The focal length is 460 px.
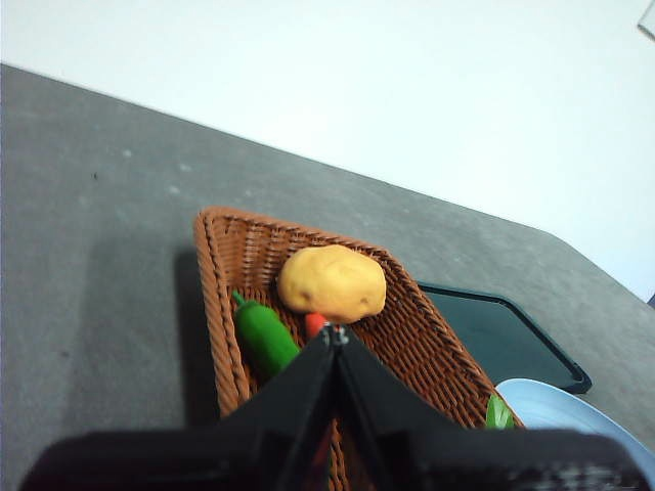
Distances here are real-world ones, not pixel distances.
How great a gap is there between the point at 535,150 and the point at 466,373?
32.53 inches

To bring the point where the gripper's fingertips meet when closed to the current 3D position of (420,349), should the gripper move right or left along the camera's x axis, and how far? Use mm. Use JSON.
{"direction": "right", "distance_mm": 66}

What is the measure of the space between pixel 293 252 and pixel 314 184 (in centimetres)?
34.1

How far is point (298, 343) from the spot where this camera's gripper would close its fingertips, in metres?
0.240

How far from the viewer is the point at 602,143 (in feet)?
3.529

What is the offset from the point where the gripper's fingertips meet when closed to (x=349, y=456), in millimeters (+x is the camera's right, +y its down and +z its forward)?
(2, 18, -17)

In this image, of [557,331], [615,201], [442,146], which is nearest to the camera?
[557,331]

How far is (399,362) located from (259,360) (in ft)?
0.416

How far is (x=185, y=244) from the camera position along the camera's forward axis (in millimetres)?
429

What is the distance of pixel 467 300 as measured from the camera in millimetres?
594

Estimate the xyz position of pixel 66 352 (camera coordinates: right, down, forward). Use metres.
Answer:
(-0.159, 0.063, 0.275)

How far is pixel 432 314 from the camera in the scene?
37.8cm

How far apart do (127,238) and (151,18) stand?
0.408 metres

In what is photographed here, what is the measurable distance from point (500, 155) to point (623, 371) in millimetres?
521

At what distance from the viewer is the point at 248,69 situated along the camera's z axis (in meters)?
0.734

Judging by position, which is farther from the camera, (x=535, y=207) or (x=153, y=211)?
(x=535, y=207)

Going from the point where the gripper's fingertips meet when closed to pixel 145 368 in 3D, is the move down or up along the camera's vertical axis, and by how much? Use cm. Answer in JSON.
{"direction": "down", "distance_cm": 4.7}

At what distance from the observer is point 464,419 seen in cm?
31.5

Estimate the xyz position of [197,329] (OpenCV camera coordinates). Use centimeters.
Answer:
(-10.0, 6.1, 33.8)

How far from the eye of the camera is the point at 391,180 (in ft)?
3.098

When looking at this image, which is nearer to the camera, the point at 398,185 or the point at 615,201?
the point at 398,185

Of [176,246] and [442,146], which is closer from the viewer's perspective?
[176,246]

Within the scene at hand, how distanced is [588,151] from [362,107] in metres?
0.587

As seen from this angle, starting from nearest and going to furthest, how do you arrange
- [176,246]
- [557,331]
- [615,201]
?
[176,246]
[557,331]
[615,201]

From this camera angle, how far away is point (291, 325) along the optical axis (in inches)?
14.56

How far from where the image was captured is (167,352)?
30.9 cm

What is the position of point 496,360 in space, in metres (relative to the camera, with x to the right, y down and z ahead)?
(0.172, 0.122, 0.495)
